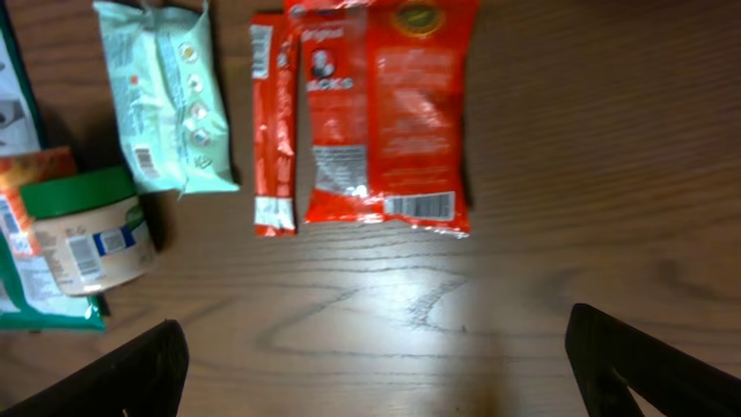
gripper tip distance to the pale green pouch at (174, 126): 23 cm
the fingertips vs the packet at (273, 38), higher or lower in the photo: lower
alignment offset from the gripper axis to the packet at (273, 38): 6 cm to the left, 7 cm up
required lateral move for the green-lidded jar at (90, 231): left
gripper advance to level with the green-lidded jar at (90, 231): 15 cm
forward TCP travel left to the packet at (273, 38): 19 cm
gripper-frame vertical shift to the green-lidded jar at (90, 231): 5 cm down
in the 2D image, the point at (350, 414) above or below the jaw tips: below
